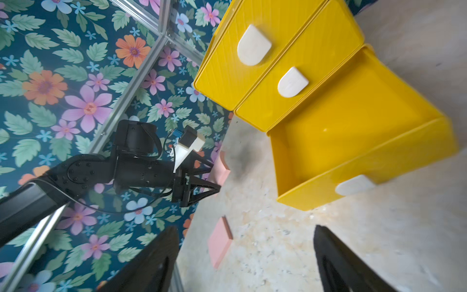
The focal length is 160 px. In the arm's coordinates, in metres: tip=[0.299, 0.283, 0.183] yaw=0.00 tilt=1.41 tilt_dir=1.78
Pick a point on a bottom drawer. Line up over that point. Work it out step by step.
Bottom drawer: at (367, 128)
Going straight down, the gripper lands at: (377, 280)
Error right in the image ≈ 0.078 m (measured parallel to the ground, though from here the point appears left of the landing spot)
Error up in the image ≈ 0.151 m
Image right, in the arm's axes = (cos(yaw), sin(yaw)) = (cos(0.00), sin(0.00)) = (1.000, 0.000)
Image up, in the arm's axes = (-sin(yaw), cos(yaw)) = (0.000, 1.000)
Move = error right × image right + error up × image up = 0.078 × (1.000, 0.000) + 0.151 × (0.000, 1.000) = (0.078, 0.151) m
Target = tip + move = (0.299, 0.283) + (0.078, 0.151) = (0.377, 0.434) m
Distance to move = √(0.078² + 0.151²) = 0.170 m
Already lined up (within 0.02 m)? 0.170 ≥ 0.02, so no
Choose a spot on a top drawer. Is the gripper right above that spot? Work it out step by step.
Top drawer: at (227, 80)
Going straight down, the gripper lands at: (377, 280)
Error right in the image ≈ -0.007 m
Error up in the image ≈ 0.193 m
Image right, in the arm's axes = (cos(yaw), sin(yaw)) = (cos(0.00), sin(0.00)) = (1.000, 0.000)
Image up, in the arm's axes = (-sin(yaw), cos(yaw)) = (0.000, 1.000)
Move = error right × image right + error up × image up = -0.007 × (1.000, 0.000) + 0.193 × (0.000, 1.000) = (-0.007, 0.193) m
Target = tip + move = (0.299, 0.283) + (-0.007, 0.193) = (0.292, 0.476) m
Distance to move = √((-0.007)² + 0.193²) = 0.193 m
Lined up (within 0.02 m)? 0.193 ≥ 0.02, so no
